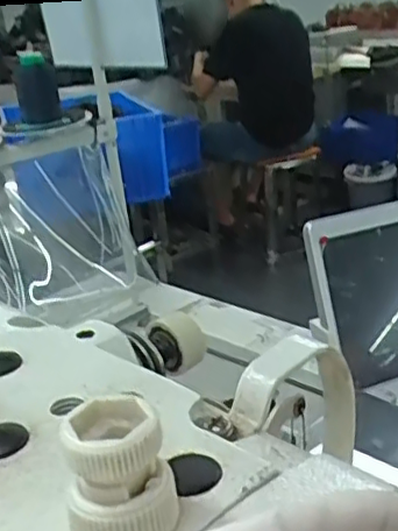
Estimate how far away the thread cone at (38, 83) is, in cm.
92.4
